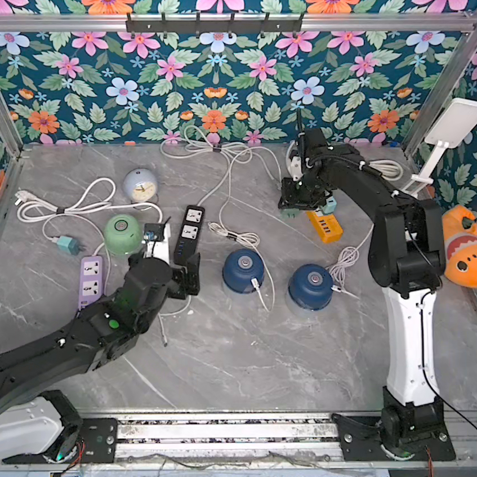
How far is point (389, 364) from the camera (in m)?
0.684
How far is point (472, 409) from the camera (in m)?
0.794
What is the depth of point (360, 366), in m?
0.839
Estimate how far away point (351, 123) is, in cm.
120.9
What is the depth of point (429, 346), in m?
0.638
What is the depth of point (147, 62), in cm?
105.0
